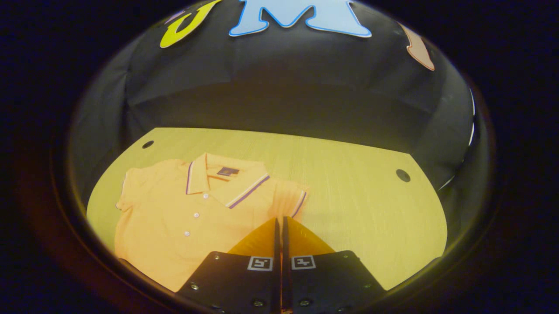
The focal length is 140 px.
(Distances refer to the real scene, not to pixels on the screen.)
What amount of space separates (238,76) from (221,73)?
5.4cm

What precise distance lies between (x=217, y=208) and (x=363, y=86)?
0.413 meters

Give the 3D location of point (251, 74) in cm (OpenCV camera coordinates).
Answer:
(-6.9, -23.4, 27.0)

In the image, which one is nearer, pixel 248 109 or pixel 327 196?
pixel 327 196

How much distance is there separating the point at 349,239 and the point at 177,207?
28.5 cm

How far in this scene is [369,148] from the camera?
350 millimetres

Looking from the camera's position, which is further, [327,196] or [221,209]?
[327,196]

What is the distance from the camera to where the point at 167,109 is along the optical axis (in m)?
0.359

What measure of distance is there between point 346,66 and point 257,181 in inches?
13.44

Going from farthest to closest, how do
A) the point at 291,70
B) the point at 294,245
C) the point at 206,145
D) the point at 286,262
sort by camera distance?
1. the point at 206,145
2. the point at 291,70
3. the point at 294,245
4. the point at 286,262

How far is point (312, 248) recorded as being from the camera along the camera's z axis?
8.1 cm

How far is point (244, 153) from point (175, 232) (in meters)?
0.238

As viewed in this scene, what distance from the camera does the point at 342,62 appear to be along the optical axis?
20.9cm

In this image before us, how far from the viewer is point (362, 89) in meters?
0.248

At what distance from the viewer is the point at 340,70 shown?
0.748 ft

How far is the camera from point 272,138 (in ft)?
1.205

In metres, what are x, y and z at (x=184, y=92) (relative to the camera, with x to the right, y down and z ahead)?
(-0.304, -0.246, 0.312)

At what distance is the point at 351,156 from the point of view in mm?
316

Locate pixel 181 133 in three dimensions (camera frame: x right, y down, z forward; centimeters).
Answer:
(-34.0, -10.8, 38.4)

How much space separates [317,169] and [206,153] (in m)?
0.254

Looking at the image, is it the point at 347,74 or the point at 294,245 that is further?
the point at 347,74

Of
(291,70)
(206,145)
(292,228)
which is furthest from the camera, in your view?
(206,145)

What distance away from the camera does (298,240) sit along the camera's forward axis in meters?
0.094
